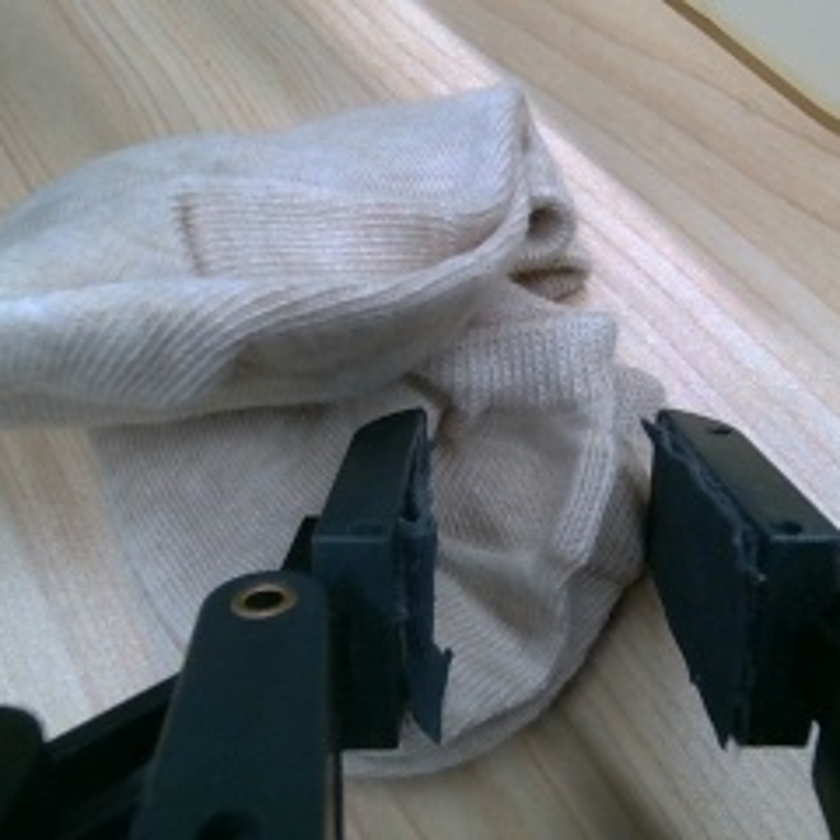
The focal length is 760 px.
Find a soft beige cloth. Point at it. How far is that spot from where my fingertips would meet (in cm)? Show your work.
Where the fingertips would meet: pixel (534, 464), depth ≈ 11.2 cm
Soft beige cloth: pixel (243, 292), depth ≈ 7.6 cm
Forward = object depth − fingertip depth = 7.6 − 11.2 = -3.6 cm
Right of the fingertips ≈ -3.2 cm
Down from the fingertips ≈ -1.9 cm
Total distance = √(forward² + right² + down²) = √((-3.6)² + (-3.2)² + (-1.9)²) = 5.2 cm
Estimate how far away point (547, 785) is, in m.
0.099
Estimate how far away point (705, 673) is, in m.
0.075
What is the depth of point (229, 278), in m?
0.079
